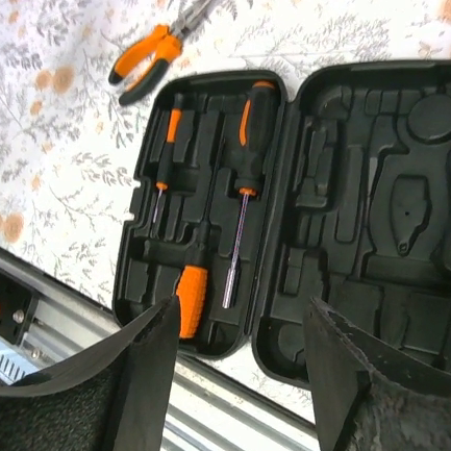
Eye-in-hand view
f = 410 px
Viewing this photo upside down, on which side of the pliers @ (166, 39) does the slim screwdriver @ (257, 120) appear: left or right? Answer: Left
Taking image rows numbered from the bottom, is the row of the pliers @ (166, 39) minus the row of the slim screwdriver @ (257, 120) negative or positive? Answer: Positive
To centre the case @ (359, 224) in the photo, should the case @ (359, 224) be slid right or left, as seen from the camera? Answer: Left
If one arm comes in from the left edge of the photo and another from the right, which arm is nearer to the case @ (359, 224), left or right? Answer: Right
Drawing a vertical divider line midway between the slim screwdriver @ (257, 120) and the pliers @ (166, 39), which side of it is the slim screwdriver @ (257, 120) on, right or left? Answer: Right
